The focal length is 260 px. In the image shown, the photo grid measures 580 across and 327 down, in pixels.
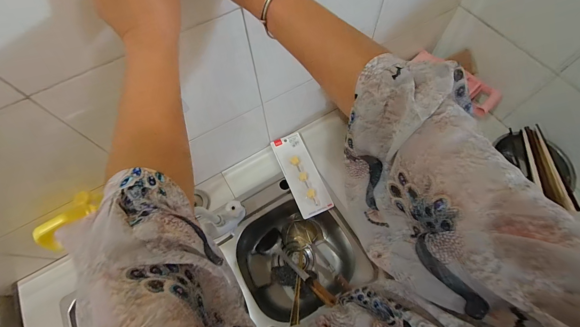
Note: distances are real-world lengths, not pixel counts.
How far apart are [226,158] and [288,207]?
0.253 metres

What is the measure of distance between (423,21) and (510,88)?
1.074ft

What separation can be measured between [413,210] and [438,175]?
1.68 inches

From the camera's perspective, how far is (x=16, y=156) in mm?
802

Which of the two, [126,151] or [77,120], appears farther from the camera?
[77,120]

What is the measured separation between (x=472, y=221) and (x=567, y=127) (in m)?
0.754

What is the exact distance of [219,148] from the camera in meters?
0.774

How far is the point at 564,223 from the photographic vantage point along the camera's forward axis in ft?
0.616

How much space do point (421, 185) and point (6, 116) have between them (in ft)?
3.638

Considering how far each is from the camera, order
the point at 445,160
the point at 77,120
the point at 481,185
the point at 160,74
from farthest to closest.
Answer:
the point at 77,120 > the point at 160,74 > the point at 445,160 > the point at 481,185

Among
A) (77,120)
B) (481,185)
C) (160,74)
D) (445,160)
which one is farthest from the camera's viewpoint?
(77,120)

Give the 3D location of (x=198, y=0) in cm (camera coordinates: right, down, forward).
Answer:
(-14.1, -25.3, 41.1)

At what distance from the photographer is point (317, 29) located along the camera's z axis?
0.946ft

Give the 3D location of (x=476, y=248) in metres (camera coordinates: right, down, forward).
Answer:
(0.143, 0.066, 0.204)

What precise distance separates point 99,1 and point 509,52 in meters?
0.900

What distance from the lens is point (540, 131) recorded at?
2.311ft

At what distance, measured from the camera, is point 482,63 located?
778 mm

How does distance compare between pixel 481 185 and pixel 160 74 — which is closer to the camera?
pixel 481 185

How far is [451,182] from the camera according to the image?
0.751 feet

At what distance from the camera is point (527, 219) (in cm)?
19.0

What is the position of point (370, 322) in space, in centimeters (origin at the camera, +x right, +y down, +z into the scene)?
(8.1, 15.8, 26.4)

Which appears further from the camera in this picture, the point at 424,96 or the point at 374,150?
the point at 374,150

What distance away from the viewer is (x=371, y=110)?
268mm
